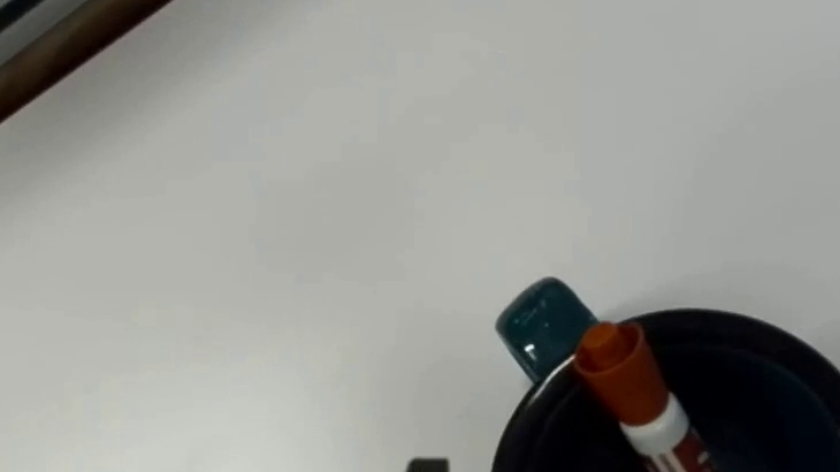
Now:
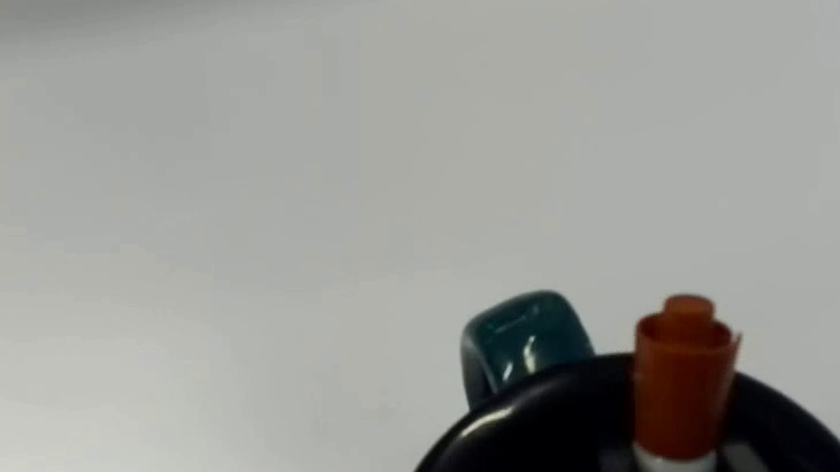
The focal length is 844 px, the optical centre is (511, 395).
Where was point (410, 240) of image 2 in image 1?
[399, 238]
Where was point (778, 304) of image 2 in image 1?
[718, 176]
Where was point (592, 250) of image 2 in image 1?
[548, 189]
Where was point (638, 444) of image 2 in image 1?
moved
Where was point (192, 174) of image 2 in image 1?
[209, 249]
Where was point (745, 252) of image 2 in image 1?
[677, 140]
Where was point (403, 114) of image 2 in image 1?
[352, 129]
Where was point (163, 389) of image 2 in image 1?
[263, 430]
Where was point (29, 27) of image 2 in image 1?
[29, 173]
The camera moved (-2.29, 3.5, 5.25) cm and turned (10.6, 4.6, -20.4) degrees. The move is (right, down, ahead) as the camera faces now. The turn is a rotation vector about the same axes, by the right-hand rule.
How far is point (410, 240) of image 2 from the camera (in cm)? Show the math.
Same point in image 1: (399, 238)
Lens distortion: small
With the camera's turn undone = (399, 238) rotated by (-10.6, -4.6, 20.4) degrees = (368, 351)
Shift in y = 351 − 240 = 111 px
Pixels from centre = 351 − 395 = -44 px
Depth = (focal length × move down − pixels from centre × move ahead) ÷ shift = (844 × 3.5 − (-44) × 5.25) ÷ 111 = (2954 − (-231)) ÷ 111 = 3185 ÷ 111 = 28.7 cm
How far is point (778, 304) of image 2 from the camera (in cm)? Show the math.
Same point in image 1: (718, 176)
Lens distortion: small
With the camera's turn undone = (718, 176) rotated by (-10.6, -4.6, 20.4) degrees = (678, 406)
Shift in y = 406 − 304 = 102 px
Pixels from centre = 406 − 395 = 11 px
Depth = (focal length × move down − pixels from centre × move ahead) ÷ shift = (844 × 3.5 − 11 × 5.25) ÷ 102 = (2954 − 57.75) ÷ 102 = 2896.25 ÷ 102 = 28.4 cm
